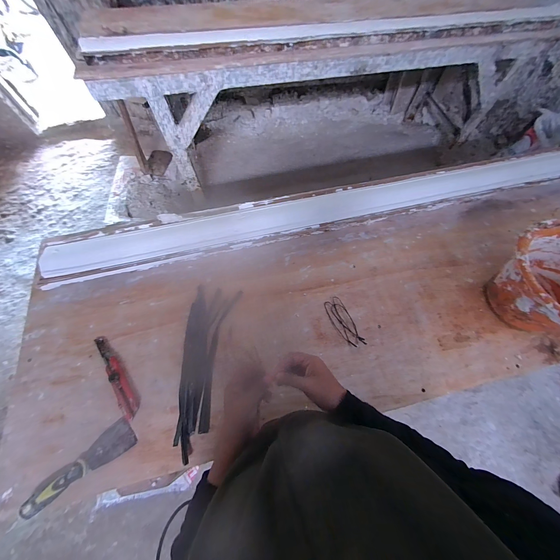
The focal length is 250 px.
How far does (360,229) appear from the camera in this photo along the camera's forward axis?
713 millimetres

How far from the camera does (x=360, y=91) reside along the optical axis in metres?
2.24

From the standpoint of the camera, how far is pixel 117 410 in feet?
1.64

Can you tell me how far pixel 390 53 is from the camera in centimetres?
115.3

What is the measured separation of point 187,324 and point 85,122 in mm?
2374

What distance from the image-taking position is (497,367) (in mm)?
560

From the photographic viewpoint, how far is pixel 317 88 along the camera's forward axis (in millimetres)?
2178

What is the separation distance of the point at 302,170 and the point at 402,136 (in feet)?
2.78

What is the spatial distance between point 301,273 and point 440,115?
228.0cm

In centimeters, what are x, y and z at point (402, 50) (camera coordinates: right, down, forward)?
(56.3, -105.9, 114.8)

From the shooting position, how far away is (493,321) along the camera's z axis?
1.983 ft

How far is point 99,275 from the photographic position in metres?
0.59

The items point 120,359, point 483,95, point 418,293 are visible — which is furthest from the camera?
point 483,95

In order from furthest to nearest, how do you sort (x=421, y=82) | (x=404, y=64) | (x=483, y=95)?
(x=421, y=82)
(x=483, y=95)
(x=404, y=64)

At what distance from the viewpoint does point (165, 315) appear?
1.950ft

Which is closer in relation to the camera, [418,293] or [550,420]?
[418,293]

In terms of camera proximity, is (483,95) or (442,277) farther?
(483,95)

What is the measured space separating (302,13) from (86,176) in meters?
1.75

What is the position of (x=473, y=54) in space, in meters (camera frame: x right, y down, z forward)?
(0.965, -1.120, 1.238)

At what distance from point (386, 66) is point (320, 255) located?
1189 millimetres

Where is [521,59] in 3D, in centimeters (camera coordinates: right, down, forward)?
(130.7, -119.3, 134.6)

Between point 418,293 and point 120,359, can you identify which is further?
point 418,293

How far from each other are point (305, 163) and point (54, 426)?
201.2 centimetres
